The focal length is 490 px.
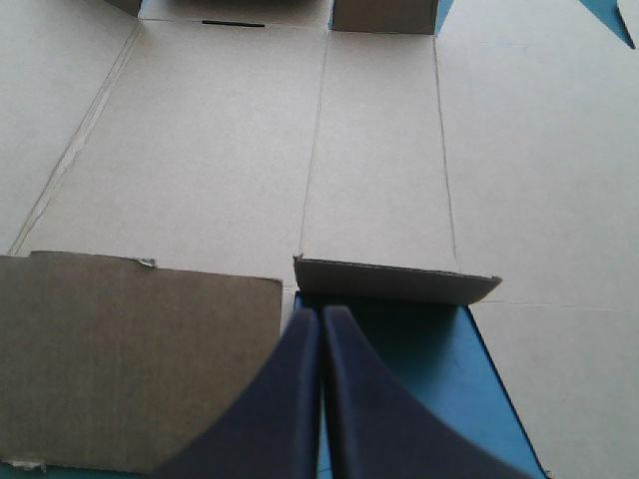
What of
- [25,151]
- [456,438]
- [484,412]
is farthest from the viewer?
[25,151]

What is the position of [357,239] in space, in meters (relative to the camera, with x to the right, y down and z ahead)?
(0.028, 0.017, 0.325)

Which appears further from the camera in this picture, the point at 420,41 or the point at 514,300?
the point at 420,41

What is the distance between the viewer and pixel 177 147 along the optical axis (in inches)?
14.63

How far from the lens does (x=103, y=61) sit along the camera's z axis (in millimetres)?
427

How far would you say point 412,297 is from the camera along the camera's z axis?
291mm

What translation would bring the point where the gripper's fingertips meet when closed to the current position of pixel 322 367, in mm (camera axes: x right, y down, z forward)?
(0, 0, -18)

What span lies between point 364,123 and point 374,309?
0.16 metres

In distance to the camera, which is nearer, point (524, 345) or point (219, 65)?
point (524, 345)

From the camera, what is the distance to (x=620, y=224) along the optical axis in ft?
1.12

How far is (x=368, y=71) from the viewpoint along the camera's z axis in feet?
1.40

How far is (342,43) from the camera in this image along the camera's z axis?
449 millimetres

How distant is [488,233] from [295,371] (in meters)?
0.27

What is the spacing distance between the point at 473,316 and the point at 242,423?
0.25 m

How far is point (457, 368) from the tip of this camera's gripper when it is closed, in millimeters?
183

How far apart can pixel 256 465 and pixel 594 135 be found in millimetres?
411

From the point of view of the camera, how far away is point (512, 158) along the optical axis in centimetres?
37.3

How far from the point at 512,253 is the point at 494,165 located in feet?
0.25

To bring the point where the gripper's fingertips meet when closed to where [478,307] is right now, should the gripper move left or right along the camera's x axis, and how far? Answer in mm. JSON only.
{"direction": "right", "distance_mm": 97}

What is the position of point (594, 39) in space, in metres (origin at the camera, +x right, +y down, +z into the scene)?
(0.258, -0.163, 0.462)

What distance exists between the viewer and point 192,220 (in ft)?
1.09

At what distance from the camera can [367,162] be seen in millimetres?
366

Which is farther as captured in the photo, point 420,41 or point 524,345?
point 420,41

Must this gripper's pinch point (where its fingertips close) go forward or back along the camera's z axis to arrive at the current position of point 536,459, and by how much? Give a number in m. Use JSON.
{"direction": "forward", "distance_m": 0.133}

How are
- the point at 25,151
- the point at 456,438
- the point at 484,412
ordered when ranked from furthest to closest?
the point at 25,151, the point at 484,412, the point at 456,438

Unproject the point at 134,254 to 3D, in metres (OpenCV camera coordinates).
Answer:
(-0.115, 0.026, 0.315)

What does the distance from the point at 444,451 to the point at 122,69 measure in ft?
1.41
